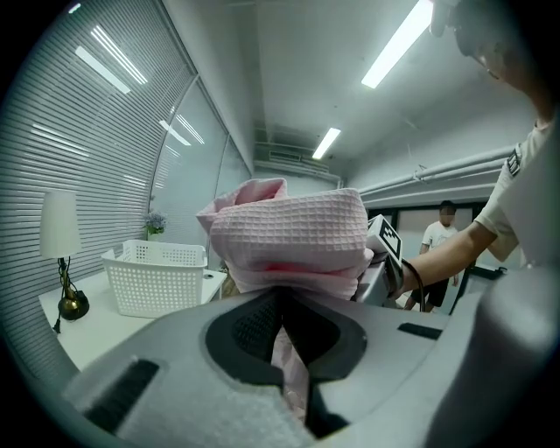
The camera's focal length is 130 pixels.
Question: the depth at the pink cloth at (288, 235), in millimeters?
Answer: 92 mm

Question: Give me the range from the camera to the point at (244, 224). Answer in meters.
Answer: 0.096 m

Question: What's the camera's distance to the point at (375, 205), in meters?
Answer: 2.696 m

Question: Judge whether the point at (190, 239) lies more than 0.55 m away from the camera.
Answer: Yes

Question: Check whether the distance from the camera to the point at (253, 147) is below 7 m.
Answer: Yes

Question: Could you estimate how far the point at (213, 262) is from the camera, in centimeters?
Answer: 199.1 cm

